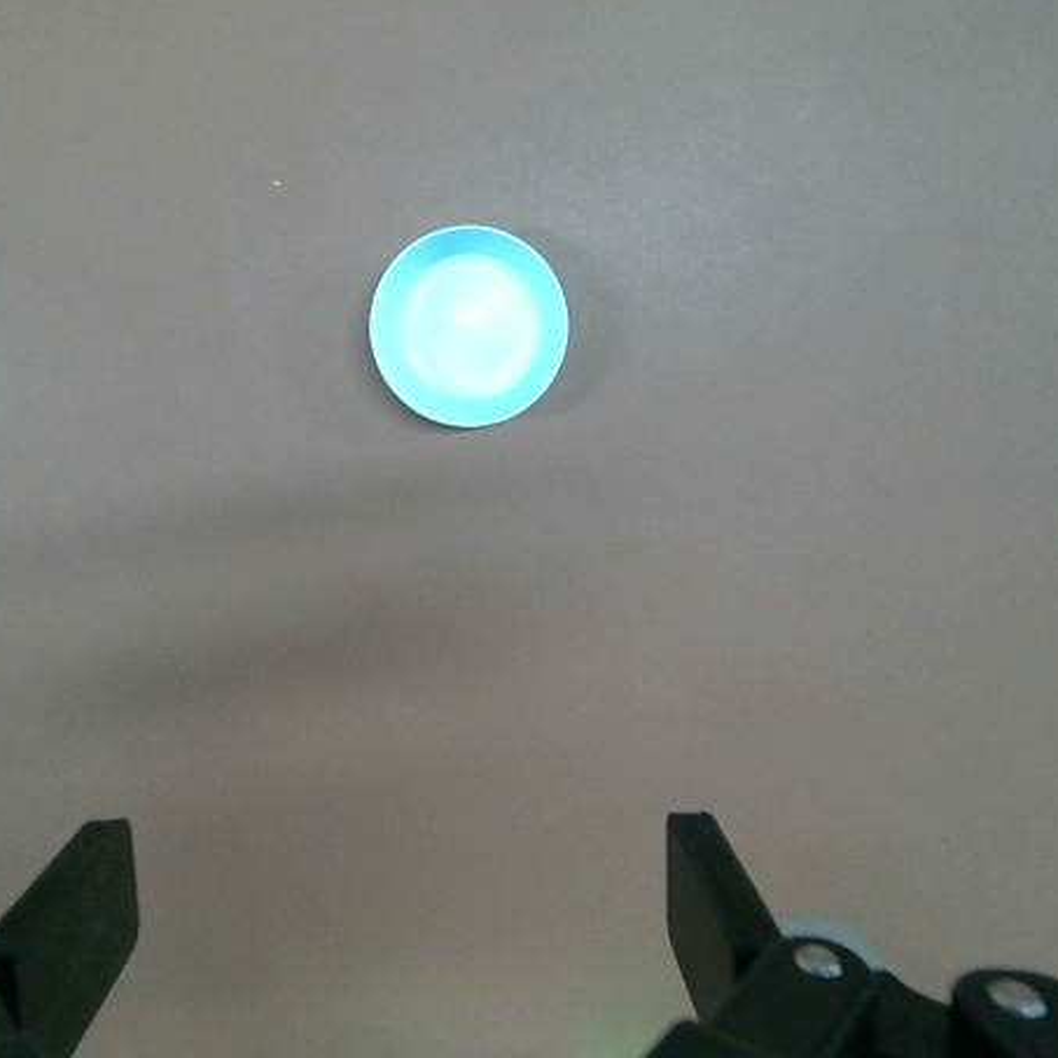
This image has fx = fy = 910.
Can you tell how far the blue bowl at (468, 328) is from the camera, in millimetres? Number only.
580
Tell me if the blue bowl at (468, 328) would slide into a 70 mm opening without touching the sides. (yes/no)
No
